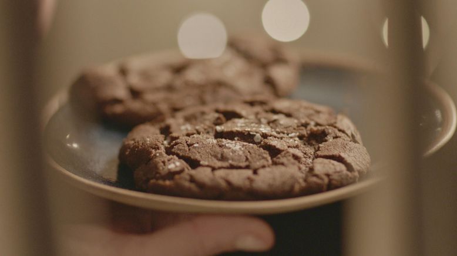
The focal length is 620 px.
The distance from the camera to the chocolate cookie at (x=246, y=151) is 24.4 cm.
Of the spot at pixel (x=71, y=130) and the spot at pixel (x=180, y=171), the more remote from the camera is the spot at pixel (x=71, y=130).
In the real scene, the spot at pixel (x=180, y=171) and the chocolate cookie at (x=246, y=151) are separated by 2.7 cm, point to point.
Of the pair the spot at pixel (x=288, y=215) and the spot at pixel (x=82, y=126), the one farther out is the spot at pixel (x=82, y=126).
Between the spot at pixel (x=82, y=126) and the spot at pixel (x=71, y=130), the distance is 0.8 cm.
